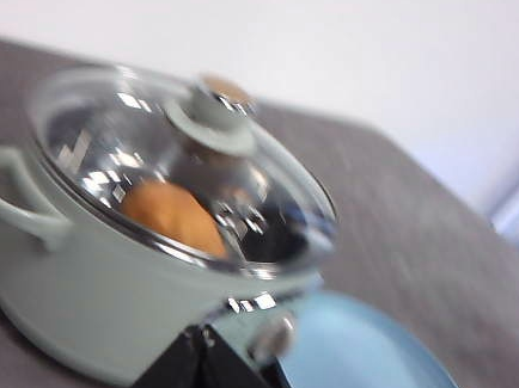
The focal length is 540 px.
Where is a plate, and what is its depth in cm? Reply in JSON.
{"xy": [361, 375], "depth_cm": 48.5}
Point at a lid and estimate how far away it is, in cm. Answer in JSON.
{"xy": [148, 167], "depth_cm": 44.3}
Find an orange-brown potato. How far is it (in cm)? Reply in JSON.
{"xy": [164, 208], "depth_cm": 39.2}
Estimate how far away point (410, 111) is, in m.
1.261
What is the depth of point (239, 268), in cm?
30.5
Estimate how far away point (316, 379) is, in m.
0.455
